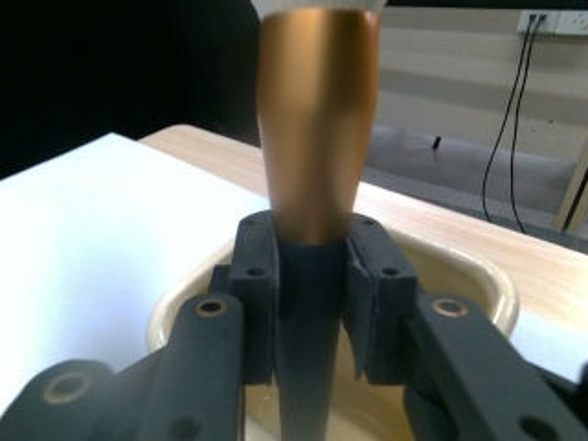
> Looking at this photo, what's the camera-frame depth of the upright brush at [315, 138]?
Relative to the camera, the upright brush at [315, 138] sits at a depth of 7.8 centimeters.
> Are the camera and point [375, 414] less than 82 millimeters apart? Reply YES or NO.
NO
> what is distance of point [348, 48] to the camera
Relative to the camera, point [348, 48] sits at a depth of 7.2 centimeters.
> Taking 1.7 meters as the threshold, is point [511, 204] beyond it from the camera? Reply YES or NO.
NO
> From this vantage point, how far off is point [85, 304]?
Relative to the camera, point [85, 304] sits at a depth of 26.1 centimeters.
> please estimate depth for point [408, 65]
The distance between the lens and point [408, 65] is 131.5 centimeters.
